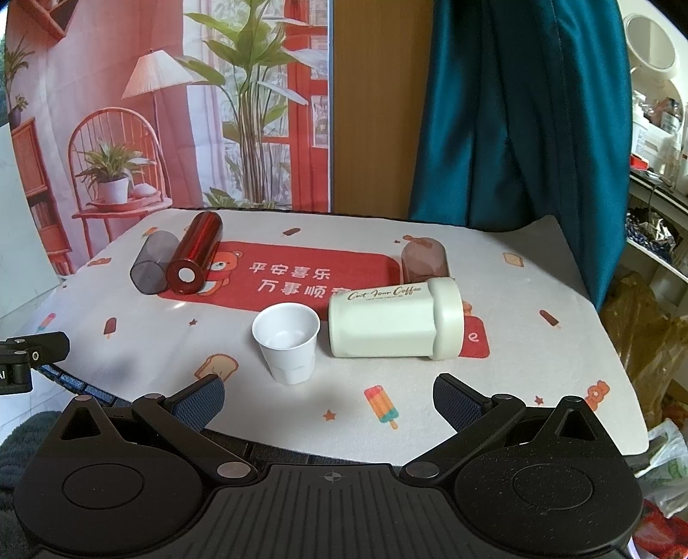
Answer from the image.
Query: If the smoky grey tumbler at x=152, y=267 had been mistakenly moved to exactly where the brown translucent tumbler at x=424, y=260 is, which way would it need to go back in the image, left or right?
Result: Left.
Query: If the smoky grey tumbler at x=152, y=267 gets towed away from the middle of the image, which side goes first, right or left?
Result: Left.
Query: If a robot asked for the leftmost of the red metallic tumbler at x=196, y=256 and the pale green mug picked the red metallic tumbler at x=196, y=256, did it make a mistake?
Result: No.
